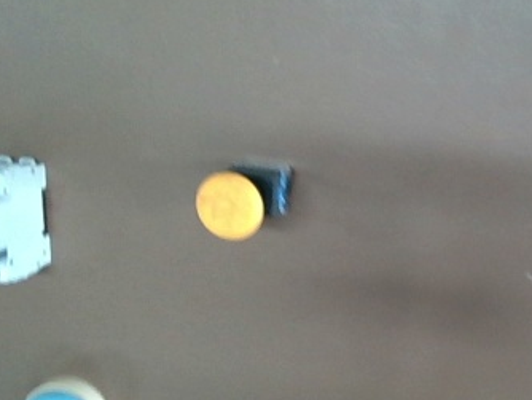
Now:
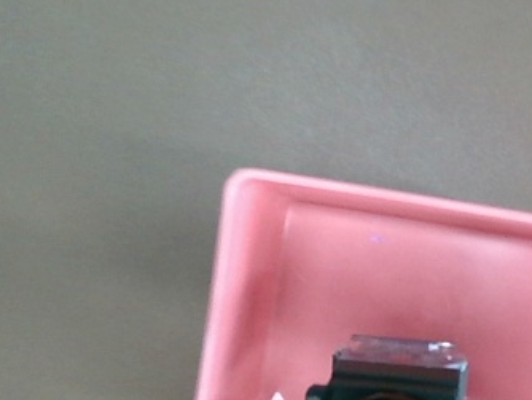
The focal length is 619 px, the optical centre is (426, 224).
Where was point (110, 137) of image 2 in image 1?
out of view
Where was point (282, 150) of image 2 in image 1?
out of view
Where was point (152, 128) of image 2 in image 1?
out of view
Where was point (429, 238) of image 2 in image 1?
out of view
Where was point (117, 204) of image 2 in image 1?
out of view
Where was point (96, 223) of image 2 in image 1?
out of view
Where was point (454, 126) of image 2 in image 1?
out of view
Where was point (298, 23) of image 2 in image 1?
out of view
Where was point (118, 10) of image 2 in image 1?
out of view
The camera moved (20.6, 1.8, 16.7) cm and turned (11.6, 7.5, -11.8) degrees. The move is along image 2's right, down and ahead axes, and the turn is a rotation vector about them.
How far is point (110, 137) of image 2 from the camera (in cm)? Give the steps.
Match in image 1: out of view, so can't triangulate
Depth ~ 26.0 cm
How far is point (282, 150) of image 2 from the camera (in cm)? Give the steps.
Match in image 1: out of view, so can't triangulate
Depth ~ 26.5 cm
